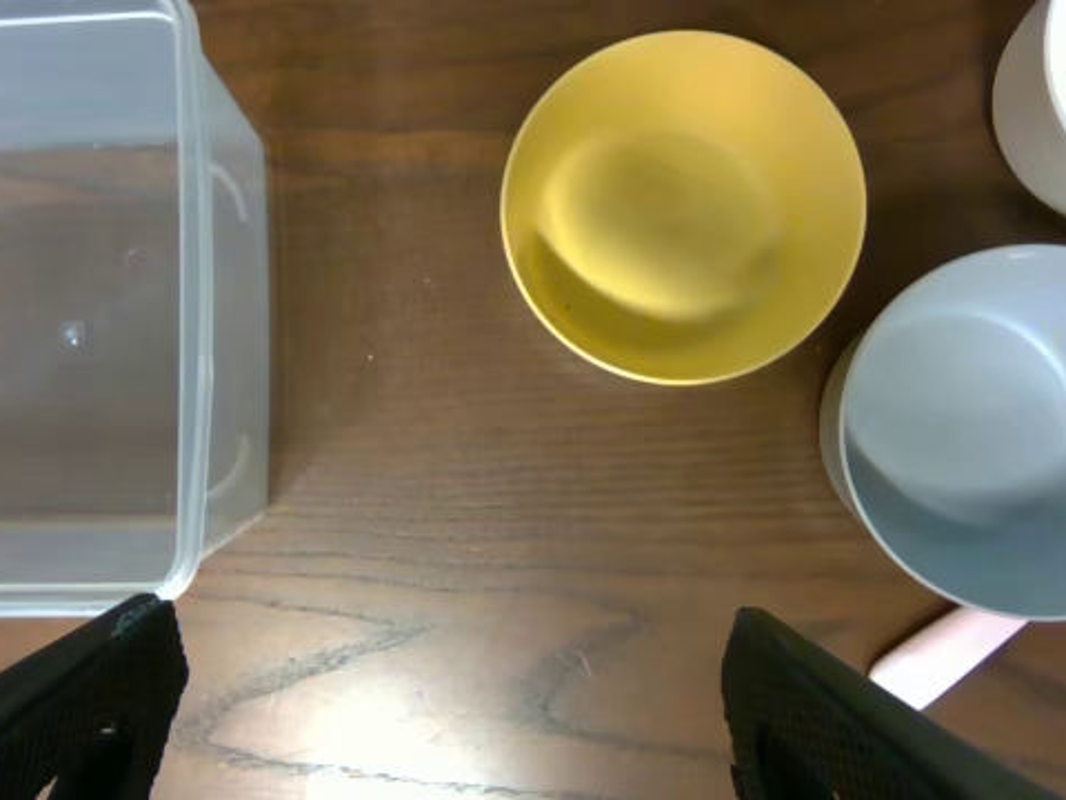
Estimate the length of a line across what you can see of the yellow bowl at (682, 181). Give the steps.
Actual size: about 11.9 cm
Edge pixels: (557, 81), (809, 333)
Size in the image = sqrt((809 - 557)^2 + (333 - 81)^2) = 356 px
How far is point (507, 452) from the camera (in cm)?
28.6
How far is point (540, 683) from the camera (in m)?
0.282
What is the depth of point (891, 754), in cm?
6.0
